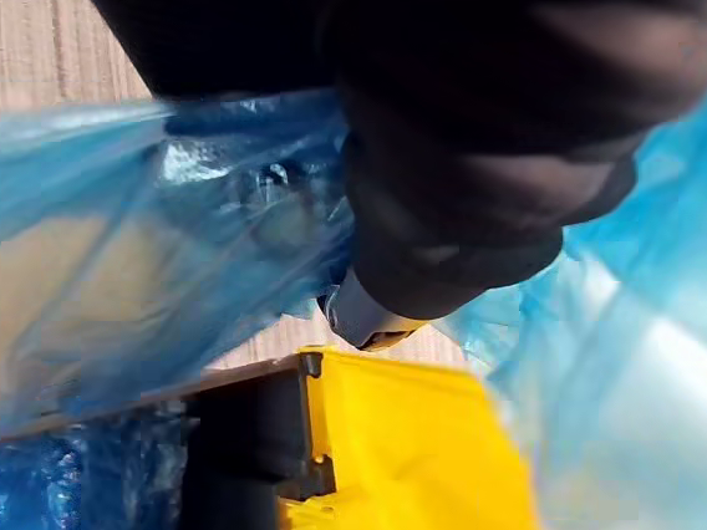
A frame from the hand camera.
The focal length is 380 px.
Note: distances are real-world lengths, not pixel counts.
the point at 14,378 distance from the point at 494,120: 0.254 metres
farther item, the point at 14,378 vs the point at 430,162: the point at 14,378
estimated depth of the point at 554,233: 0.084 metres
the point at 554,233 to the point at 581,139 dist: 0.029 metres
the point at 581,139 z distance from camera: 0.060 metres
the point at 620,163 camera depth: 0.068 metres
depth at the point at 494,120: 0.061 metres
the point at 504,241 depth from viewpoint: 0.083 metres
